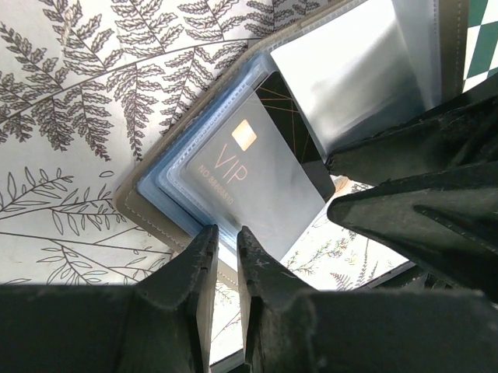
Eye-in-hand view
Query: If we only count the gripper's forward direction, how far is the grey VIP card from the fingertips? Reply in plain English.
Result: Along the gripper's pointing direction, the grey VIP card lies ahead of the fingertips by 1.5 centimeters.
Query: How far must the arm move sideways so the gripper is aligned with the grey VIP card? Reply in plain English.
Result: The arm's lateral step to align the jaws with the grey VIP card is 0.9 centimeters to the right.
